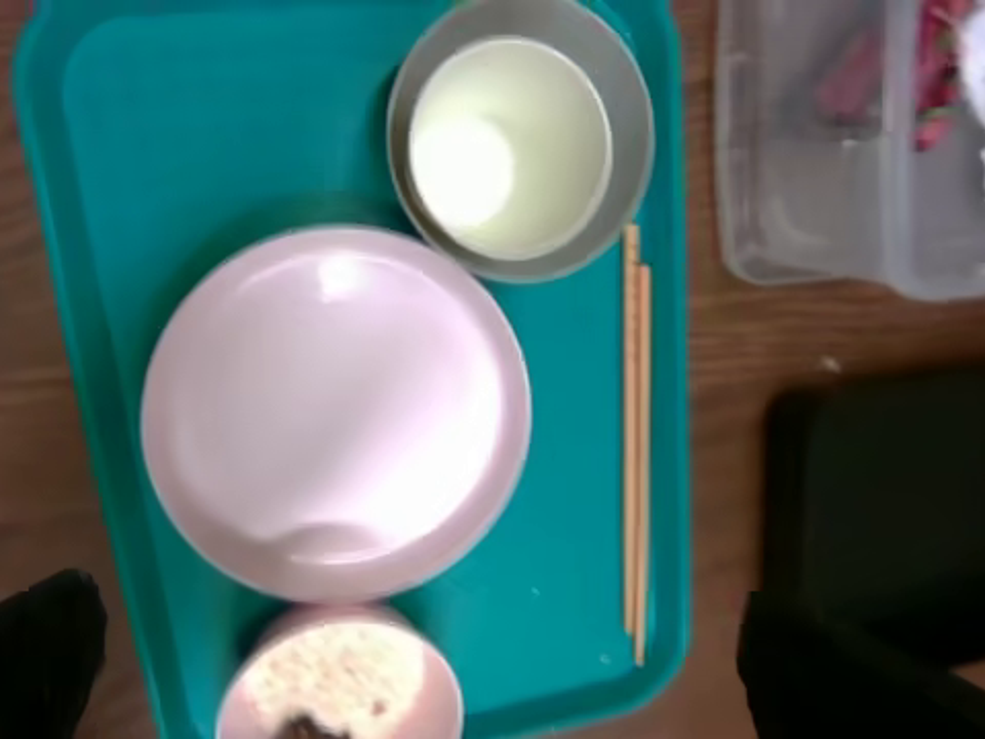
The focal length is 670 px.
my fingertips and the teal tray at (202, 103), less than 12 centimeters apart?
No
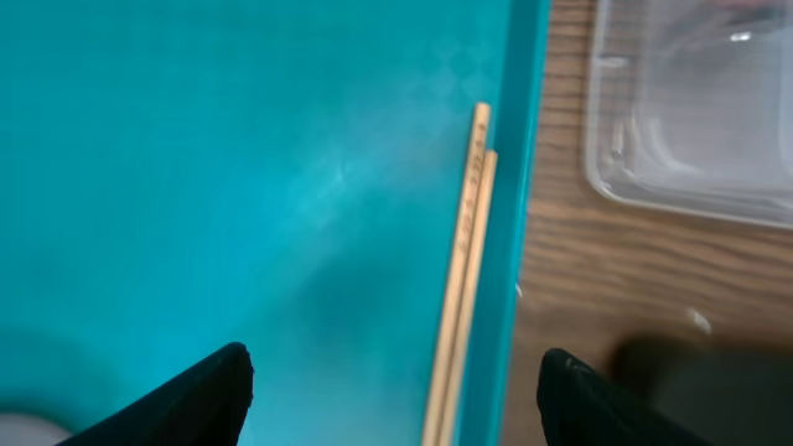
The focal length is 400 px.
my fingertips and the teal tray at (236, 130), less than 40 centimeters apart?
Yes
